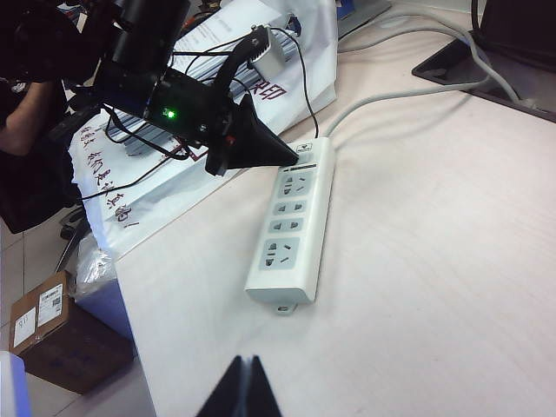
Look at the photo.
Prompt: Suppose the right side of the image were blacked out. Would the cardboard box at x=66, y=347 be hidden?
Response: no

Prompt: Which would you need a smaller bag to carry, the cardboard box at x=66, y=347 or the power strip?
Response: the power strip

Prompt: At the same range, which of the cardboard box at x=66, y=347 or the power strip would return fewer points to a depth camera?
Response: the power strip

